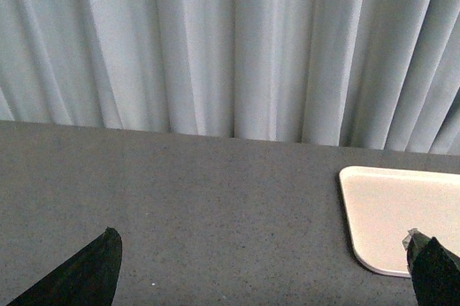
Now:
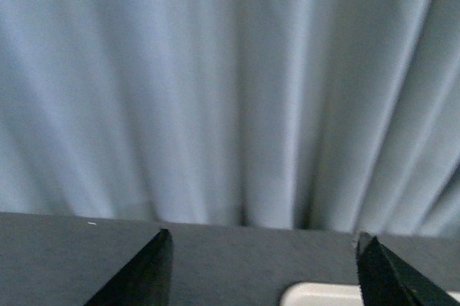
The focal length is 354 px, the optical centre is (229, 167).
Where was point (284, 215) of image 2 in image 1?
[335, 136]
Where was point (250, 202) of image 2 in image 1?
[311, 126]
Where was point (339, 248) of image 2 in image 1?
[376, 156]
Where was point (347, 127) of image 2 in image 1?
[385, 61]
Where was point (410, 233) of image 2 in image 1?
[427, 151]
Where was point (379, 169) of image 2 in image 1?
[405, 94]
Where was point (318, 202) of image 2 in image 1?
[361, 126]
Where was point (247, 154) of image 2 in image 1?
[314, 85]
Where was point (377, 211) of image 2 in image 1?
[403, 131]
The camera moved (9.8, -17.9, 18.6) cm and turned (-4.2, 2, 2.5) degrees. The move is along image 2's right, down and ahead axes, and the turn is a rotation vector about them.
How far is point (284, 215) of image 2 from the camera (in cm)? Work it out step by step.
Match in image 1: (335, 136)
Lens distortion: small
With the camera's turn undone = (335, 136) rotated by (4.2, -2, -2.5) degrees = (321, 106)
Parallax in y = 106 - 215 = -109 px
Pixels from centre = 106 - 167 = -61 px
Depth = (focal length × move down - pixels from centre × move ahead) / parallax = (354 × (-17.9) - (-61) × 18.6) / (-109) = (-6336.6 - (-1134.6)) / (-109) = -5202 / (-109) = 47.7 cm
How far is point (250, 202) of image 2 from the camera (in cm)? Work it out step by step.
Match in image 1: (311, 126)
Lens distortion: small
With the camera's turn undone = (311, 126) rotated by (4.2, -2, -2.5) degrees = (297, 97)
Parallax in y = 97 - 202 = -105 px
Pixels from centre = 97 - 167 = -70 px
Depth = (focal length × move down - pixels from centre × move ahead) / parallax = (354 × (-17.9) - (-70) × 18.6) / (-105) = (-6336.6 - (-1302)) / (-105) = -5034.6 / (-105) = 47.9 cm
